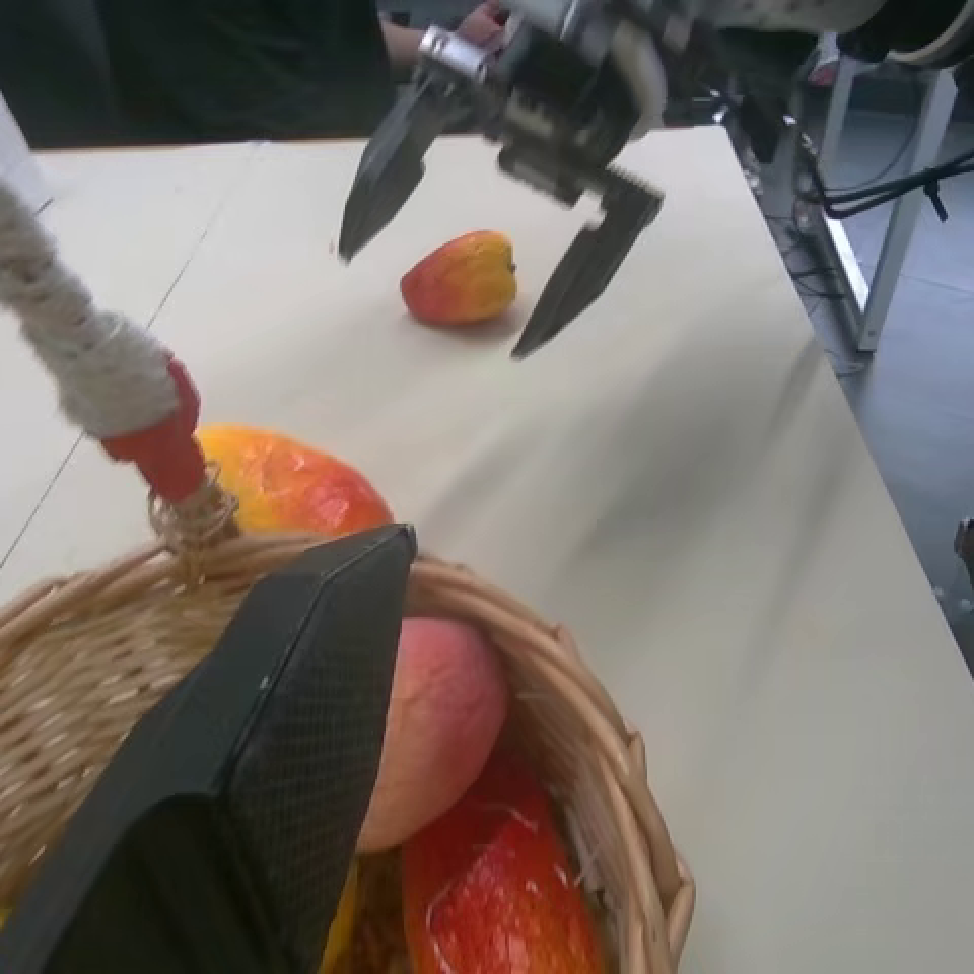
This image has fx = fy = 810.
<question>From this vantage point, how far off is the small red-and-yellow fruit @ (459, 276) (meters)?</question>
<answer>0.455</answer>
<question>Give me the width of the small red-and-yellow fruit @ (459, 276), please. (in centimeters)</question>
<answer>4.9</answer>
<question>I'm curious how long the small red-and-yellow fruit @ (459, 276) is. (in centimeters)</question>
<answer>6.9</answer>
